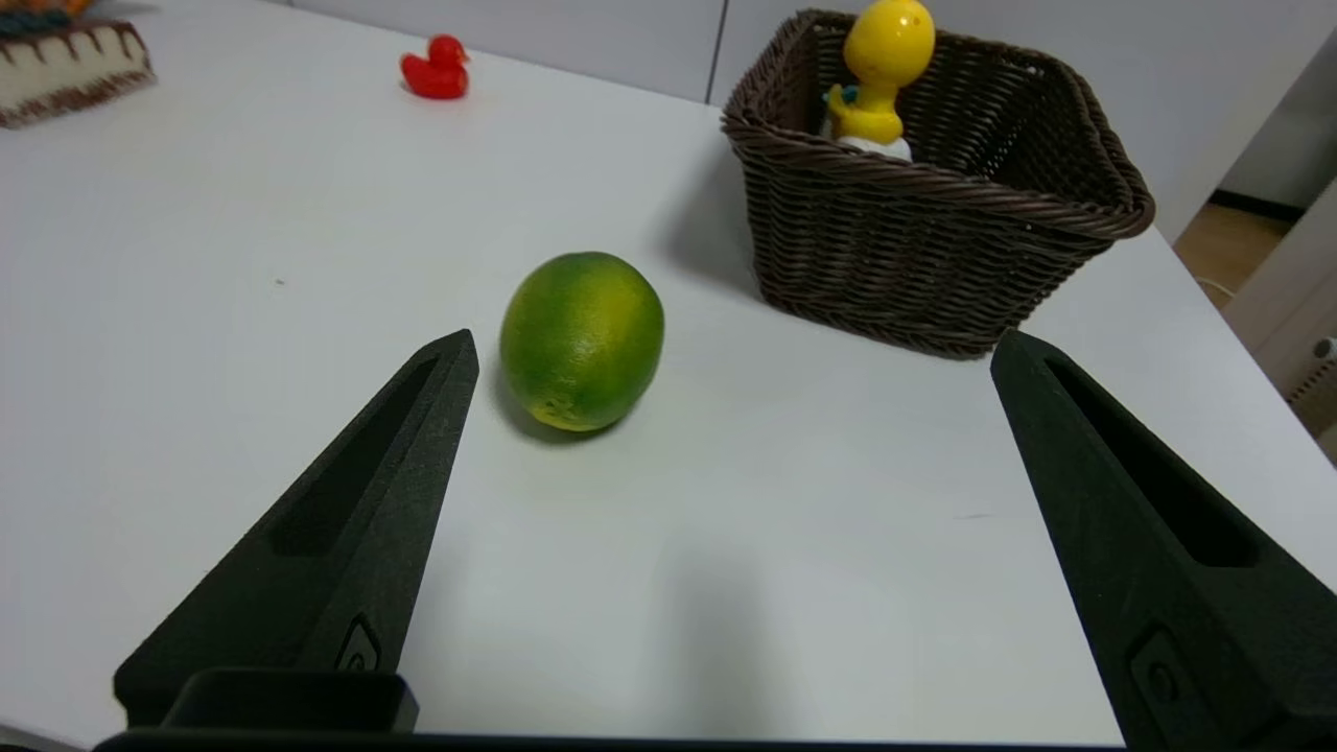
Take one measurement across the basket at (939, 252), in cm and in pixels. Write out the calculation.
Actual span ≈ 17.5 cm
Opposite edges: (734, 149), (1137, 234)
Span in pixels = sqrt((1137 - 734)^2 + (234 - 149)^2) = 412 px
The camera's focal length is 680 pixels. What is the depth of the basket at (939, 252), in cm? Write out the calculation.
Distance from the camera = focal length * actual span / span in pixels = 680 * 17.5 / 412 = 28.9 cm
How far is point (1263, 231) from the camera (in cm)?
295.1
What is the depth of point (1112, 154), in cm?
34.8
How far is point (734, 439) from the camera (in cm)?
30.0
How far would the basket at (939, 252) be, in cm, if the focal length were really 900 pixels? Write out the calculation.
Distance from the camera = focal length * actual span / span in pixels = 900 * 17.5 / 412 = 38.2 cm
